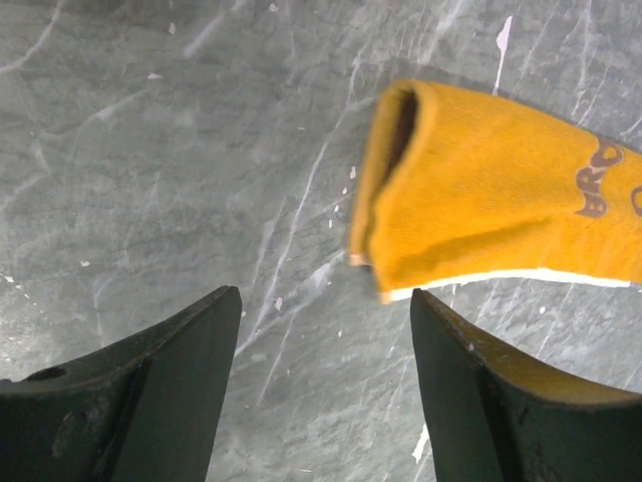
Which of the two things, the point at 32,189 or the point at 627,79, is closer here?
the point at 32,189

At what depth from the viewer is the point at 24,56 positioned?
0.530 ft

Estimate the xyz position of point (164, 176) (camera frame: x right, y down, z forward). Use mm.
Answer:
(-69, -29, 195)

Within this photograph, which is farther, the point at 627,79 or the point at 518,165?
the point at 627,79

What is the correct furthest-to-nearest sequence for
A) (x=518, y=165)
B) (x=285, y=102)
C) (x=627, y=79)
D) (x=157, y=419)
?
(x=627, y=79), (x=518, y=165), (x=285, y=102), (x=157, y=419)

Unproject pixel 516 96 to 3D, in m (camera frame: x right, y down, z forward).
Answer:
(0.132, -0.097, 0.286)

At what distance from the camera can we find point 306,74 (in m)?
0.213

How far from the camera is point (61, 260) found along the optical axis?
0.184 metres

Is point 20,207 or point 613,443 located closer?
point 613,443

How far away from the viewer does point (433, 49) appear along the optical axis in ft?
0.801

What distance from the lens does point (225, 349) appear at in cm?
13.2

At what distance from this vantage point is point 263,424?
25.6 centimetres

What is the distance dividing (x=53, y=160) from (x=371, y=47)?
157 millimetres

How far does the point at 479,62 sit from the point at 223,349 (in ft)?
0.765

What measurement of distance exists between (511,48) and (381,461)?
301 millimetres

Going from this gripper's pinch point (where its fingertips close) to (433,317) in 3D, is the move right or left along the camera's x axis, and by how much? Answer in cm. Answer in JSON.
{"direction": "right", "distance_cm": 2.8}

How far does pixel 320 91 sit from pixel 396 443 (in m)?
0.254

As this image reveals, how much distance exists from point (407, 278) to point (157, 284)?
0.472 feet

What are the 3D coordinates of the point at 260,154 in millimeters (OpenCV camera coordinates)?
(-29, -42, 212)

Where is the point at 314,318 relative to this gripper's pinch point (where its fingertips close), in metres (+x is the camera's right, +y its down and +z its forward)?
(-0.005, 0.027, 0.105)

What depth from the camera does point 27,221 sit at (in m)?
0.175

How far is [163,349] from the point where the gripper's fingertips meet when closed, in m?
0.069

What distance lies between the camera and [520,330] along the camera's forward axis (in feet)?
1.183

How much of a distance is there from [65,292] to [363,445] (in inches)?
8.58

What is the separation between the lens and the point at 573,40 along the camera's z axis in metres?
0.298

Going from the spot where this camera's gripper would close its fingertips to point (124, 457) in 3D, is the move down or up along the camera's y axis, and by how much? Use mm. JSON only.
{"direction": "down", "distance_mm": 17}

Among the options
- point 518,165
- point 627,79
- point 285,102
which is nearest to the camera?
point 285,102
